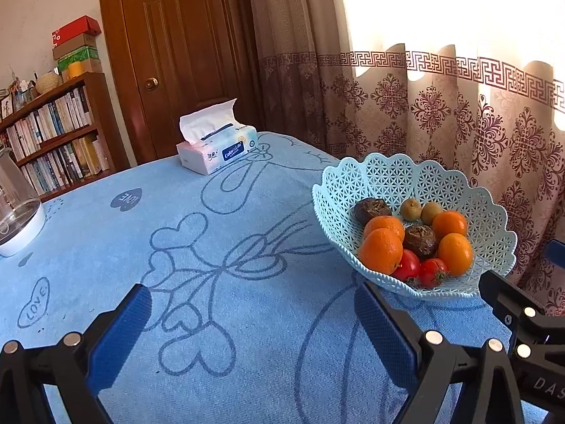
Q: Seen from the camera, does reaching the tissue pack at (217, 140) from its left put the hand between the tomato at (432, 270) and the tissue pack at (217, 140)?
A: no
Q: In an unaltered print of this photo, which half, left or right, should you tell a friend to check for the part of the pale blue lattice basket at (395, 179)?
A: right
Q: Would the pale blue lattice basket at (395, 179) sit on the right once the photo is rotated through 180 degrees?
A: no
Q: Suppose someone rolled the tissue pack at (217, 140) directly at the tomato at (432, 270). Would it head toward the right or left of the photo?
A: right
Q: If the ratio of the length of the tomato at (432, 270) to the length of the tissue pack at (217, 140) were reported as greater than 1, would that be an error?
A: yes
